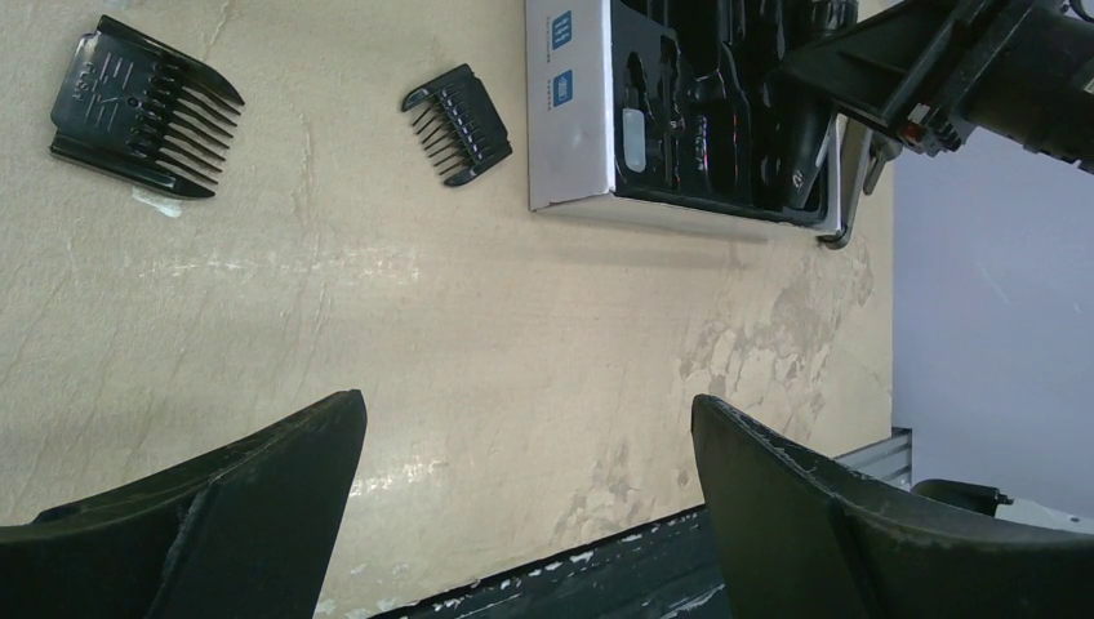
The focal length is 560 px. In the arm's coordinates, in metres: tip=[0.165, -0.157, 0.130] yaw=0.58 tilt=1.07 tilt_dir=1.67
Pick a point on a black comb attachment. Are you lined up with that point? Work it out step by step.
Black comb attachment: pixel (461, 132)
Going straight down, the gripper lands at: (348, 378)
Error right in the image ≈ 0.046 m
Error up in the image ≈ 0.118 m
Image right, in the arm's axes = (cos(yaw), sin(yaw)) = (cos(0.58), sin(0.58)) = (0.836, 0.548)
Image up, in the arm's axes = (-sin(yaw), cos(yaw)) = (-0.548, 0.836)
Move = error right × image right + error up × image up = 0.046 × (0.836, 0.548) + 0.118 × (-0.548, 0.836) = (-0.026, 0.124) m
Target = tip + move = (0.165, -0.157) + (-0.026, 0.124) = (0.139, -0.033) m
Distance to move = √((-0.026)² + 0.124²) = 0.127 m
Lined up (within 0.02 m)? 0.127 ≥ 0.02, so no
